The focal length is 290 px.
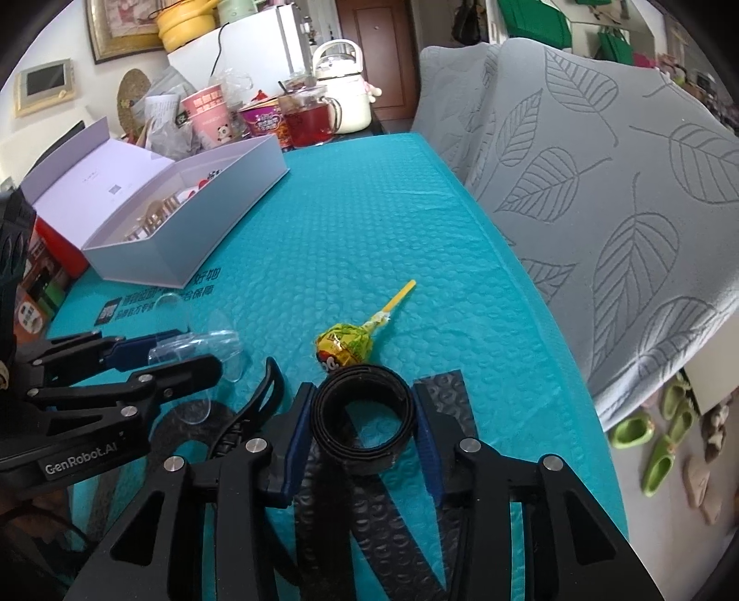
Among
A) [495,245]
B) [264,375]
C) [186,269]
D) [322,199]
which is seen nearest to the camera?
[264,375]

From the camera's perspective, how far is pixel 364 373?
111mm

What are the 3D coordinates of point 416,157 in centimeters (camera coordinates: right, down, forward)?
(6.0, -17.7, 28.2)

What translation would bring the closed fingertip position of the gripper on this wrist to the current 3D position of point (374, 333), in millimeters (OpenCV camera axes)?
(5, -27, 20)

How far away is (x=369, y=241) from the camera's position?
20.5cm

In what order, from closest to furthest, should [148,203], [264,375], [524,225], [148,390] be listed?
[148,390] → [264,375] → [524,225] → [148,203]

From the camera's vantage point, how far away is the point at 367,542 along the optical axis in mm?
89

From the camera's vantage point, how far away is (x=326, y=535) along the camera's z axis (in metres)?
0.093

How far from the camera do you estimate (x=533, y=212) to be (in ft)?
0.924

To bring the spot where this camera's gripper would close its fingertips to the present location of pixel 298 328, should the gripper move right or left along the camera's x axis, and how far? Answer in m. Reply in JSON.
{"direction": "left", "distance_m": 0.040}

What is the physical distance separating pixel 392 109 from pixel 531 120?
3727 mm

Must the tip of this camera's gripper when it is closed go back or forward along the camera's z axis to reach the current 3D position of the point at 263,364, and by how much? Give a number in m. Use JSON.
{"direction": "forward", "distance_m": 0.024}

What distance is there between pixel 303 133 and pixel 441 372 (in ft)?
1.429

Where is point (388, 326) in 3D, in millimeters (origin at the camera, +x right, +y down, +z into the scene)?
(14, 6, 157)

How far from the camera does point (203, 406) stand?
0.140 metres

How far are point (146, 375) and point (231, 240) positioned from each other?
0.600 feet

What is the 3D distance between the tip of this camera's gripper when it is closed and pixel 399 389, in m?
0.027

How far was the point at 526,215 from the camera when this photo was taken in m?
0.292

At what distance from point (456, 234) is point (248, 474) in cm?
19.0

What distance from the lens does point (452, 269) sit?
172 mm

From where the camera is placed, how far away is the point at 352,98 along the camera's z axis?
0.390m

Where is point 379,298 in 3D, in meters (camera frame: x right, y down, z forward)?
(0.010, -0.010, 0.170)

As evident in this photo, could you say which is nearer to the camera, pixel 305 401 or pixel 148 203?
pixel 305 401

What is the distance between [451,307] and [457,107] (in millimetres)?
618

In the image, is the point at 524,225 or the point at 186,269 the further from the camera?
the point at 524,225

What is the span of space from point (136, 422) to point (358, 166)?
316 mm

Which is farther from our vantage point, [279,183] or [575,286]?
[279,183]
